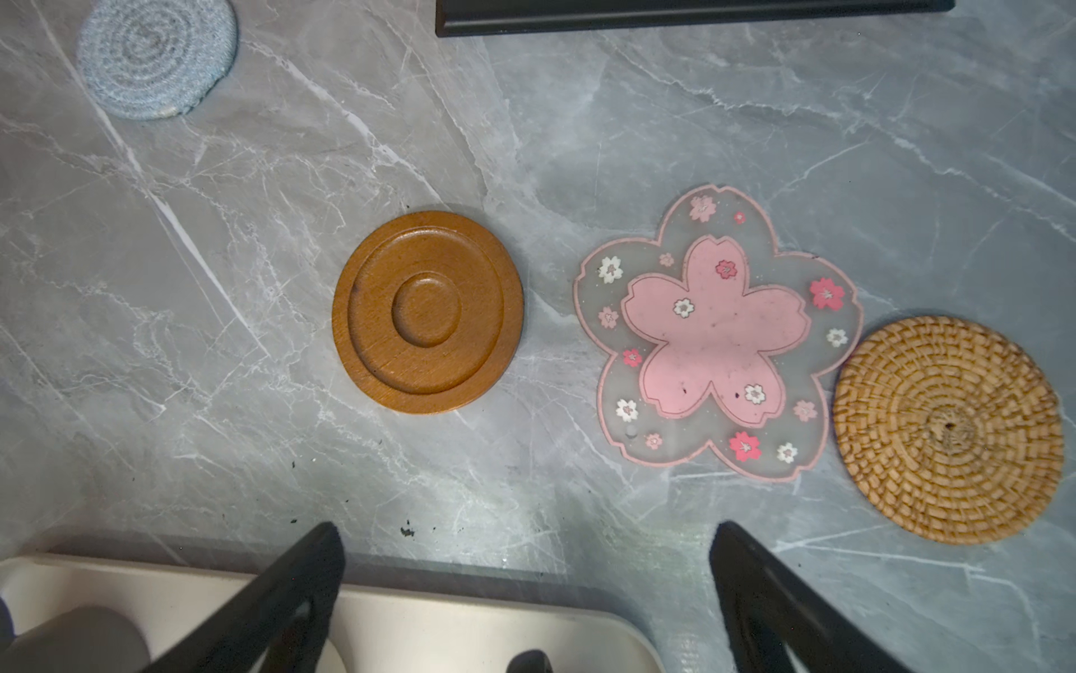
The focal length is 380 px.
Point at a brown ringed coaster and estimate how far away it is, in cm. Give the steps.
Location: (427, 312)
Opposite edges: (427, 211), (427, 413)
Size in pixels = 413 - 211 = 202 px
Real size ≈ 10.8 cm
Distance from the camera = focal length * real size / size in pixels = 380 * 10.8 / 202 = 20.3 cm
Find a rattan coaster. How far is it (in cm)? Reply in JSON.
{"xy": [945, 430], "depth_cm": 19.4}
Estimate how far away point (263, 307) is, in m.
0.231
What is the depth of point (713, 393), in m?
0.207
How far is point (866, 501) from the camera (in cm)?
19.6
